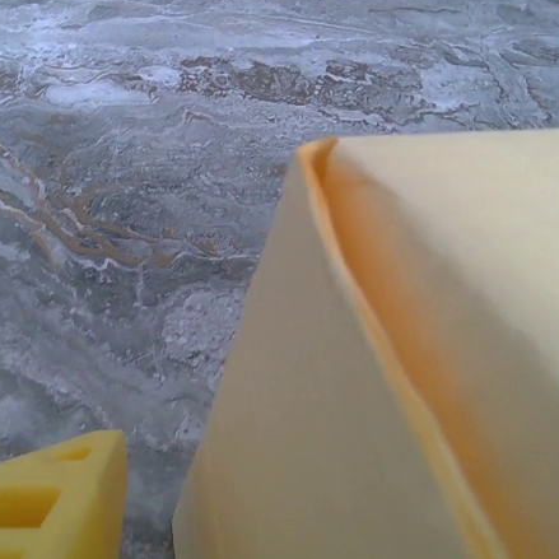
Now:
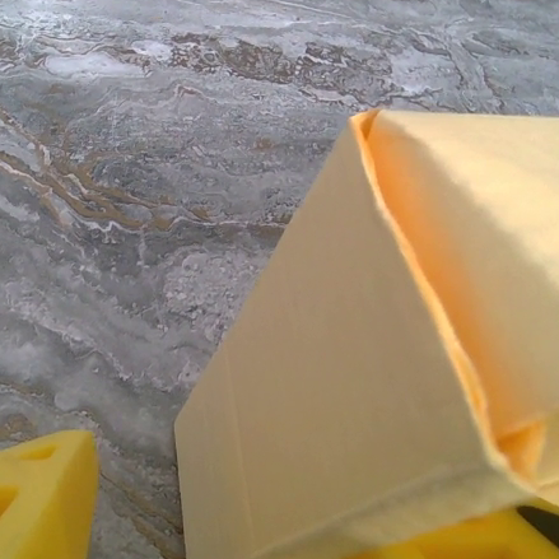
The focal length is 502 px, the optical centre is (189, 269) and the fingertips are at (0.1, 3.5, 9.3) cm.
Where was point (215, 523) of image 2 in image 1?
out of view
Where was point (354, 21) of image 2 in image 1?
[380, 36]
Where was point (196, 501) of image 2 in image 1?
out of view
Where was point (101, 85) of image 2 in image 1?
[103, 114]
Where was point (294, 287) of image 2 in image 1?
[264, 346]
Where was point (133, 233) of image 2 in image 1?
[130, 271]
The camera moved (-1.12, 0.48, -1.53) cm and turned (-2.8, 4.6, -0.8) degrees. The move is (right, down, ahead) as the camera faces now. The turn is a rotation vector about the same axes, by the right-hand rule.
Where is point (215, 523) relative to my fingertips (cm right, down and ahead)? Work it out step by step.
In image 1: out of view, so can't triangulate
Depth by eye ≈ 9.7 cm
Right of the camera = (x - centre x) · depth / focal length = (215 - 189) · 9.7 / 502 = 0.5 cm
Down from the camera = (y - centre y) · depth / focal length = (523 - 269) · 9.7 / 502 = 4.9 cm
Offset = (right, down, depth) - fingertips = (0.5, 4.9, 9.7) - (0.1, 3.5, 9.3) = (0.4, 1.4, 0.4) cm
Would closing now pinch that exact spot? maybe
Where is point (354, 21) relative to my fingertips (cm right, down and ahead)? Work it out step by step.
In image 1: (380, 36)
Lens distortion: small
Without the rotation = (380, 36) rotated by (2.8, -4.6, 0.8) degrees = (342, 15)
Parallax in x = 342 - 354 = -12 px
Pixels from centre = 342 - 189 = 153 px
Depth = (focal length · move right - pixels from centre · move ahead) / parallax = (502 · (-1.12) - 153 · (-1.53)) / (-12) = (-562.24 - (-234.09)) / (-12) = -328.15 / (-12) = 27.3 cm
Right of the camera ≈ 9.1 cm
Down from the camera ≈ -13.7 cm
Offset = (right, down, depth) - fingertips = (9.1, -13.7, 27.3) - (0.1, 3.5, 9.3) = (9.0, -17.2, 18.0) cm
Would closing now pinch that exact spot? no
